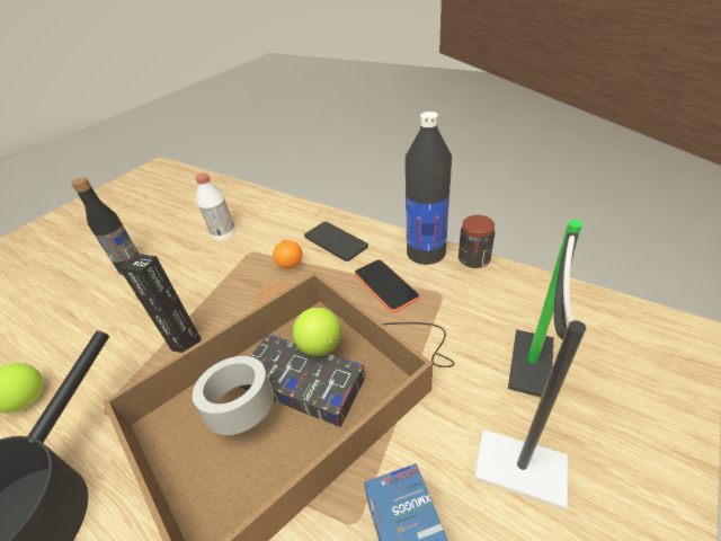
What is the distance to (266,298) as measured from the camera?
2.806ft

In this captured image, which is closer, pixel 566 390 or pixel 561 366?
pixel 561 366

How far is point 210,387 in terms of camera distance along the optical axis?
61.4 cm

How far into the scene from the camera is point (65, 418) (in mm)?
687

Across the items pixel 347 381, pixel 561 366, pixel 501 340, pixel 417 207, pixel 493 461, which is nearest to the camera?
pixel 561 366

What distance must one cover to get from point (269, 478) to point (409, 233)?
524 millimetres

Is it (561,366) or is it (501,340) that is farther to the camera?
(501,340)

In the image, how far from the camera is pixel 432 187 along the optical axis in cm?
76.9

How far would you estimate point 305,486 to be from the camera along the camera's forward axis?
0.524 m

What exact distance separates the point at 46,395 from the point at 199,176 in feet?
1.723

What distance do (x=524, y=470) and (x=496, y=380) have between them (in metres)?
0.150

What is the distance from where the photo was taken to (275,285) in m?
0.882

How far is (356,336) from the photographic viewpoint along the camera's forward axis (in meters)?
0.759

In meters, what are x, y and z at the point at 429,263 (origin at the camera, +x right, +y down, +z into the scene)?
(0.151, -0.016, 0.892)

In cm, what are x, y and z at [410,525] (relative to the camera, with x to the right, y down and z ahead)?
(5.6, 28.3, 45.5)

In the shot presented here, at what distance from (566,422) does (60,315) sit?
3.263 ft

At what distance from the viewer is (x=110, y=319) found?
0.855 metres

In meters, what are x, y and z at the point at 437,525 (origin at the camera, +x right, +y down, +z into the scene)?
(0.085, 0.282, 0.453)

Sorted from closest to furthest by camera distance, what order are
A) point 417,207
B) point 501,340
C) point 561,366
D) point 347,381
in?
point 561,366 < point 347,381 < point 501,340 < point 417,207

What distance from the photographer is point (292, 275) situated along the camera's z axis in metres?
0.908

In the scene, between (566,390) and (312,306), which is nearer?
(566,390)

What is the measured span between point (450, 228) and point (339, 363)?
77.38 inches

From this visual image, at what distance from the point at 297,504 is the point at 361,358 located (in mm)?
253
